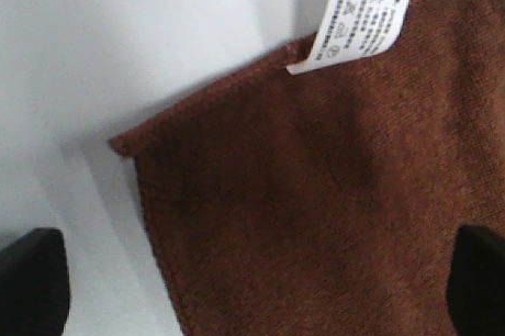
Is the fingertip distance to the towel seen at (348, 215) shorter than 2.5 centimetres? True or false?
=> false
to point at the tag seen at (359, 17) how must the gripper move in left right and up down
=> 2.8 centimetres right and 4.8 centimetres up
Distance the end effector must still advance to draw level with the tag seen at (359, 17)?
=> 4.3 centimetres
